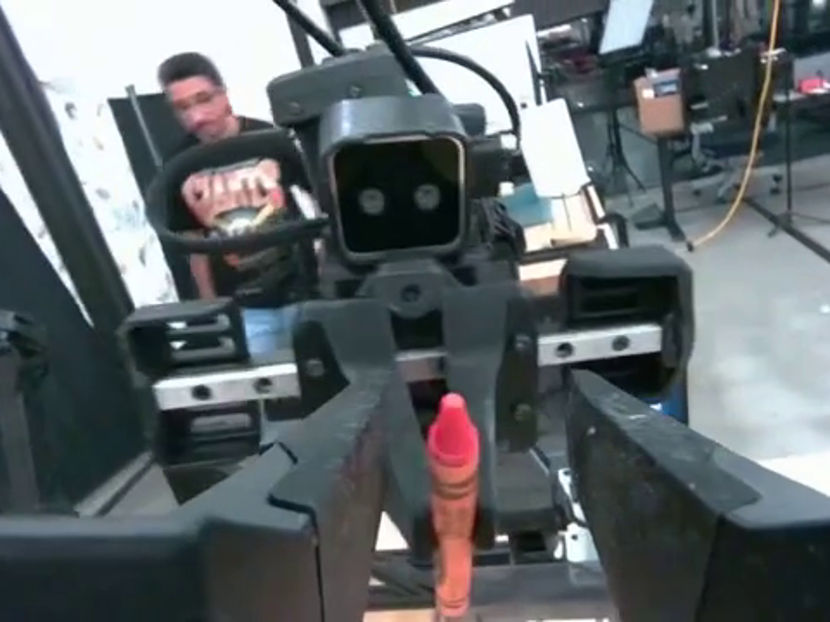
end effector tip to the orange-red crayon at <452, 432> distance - 0.5 in.
